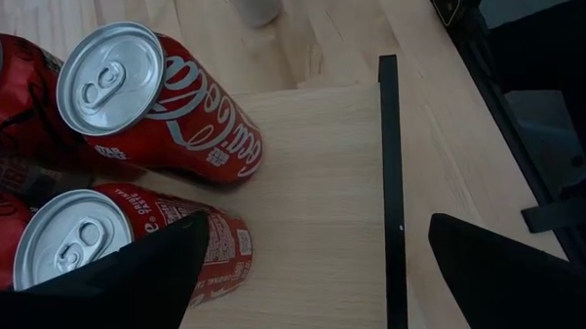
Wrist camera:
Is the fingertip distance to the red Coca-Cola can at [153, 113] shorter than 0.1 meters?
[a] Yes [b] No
[a] Yes

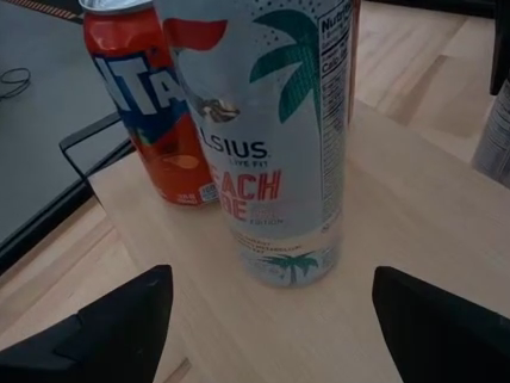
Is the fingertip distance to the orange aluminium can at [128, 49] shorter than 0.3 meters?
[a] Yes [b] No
[a] Yes

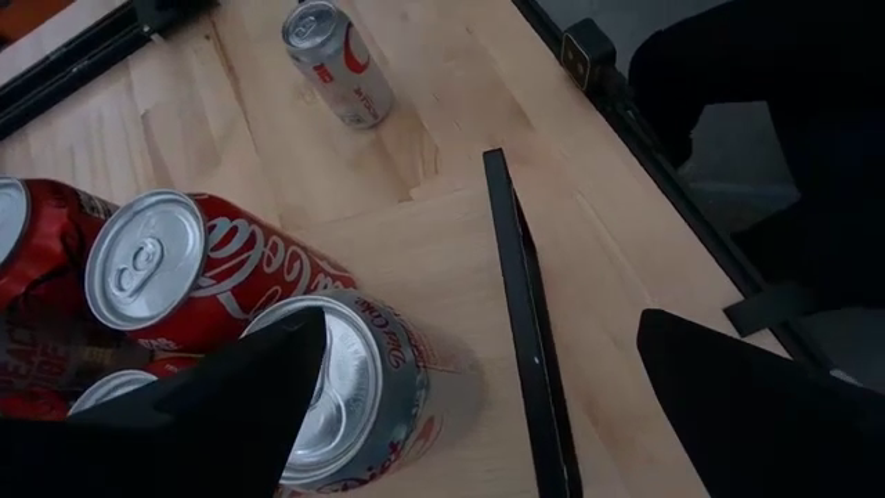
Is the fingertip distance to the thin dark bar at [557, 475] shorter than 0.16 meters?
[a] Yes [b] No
[a] Yes

